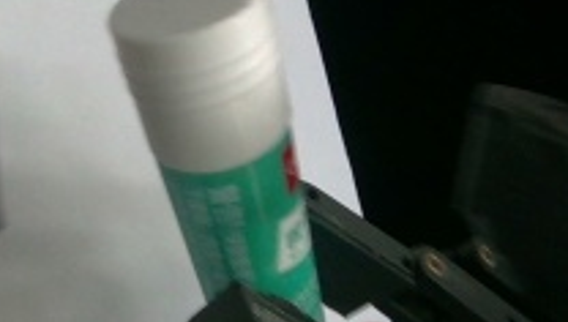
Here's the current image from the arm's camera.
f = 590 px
Which is closer: the spot at (274,274), the spot at (225,132)? -> The spot at (225,132) is in front.
Does the spot at (28,15) lie farther from the camera than the spot at (266,42)? -> Yes.
How distant is the spot at (266,42) from the spot at (28,15)? No need to be exact. -> Around 20 cm, point to point.
How far does the spot at (110,124) lie from the point of view of this shot? No need to be exact. -> 28 cm from the camera.
What depth would a depth sensor at the camera report for the spot at (359,83)? No need to be exact. -> About 117 cm from the camera.
I need the actual distance from the spot at (359,83) to the spot at (110,124), not the on-screen one. No need to be exact. -> I get 93 cm.
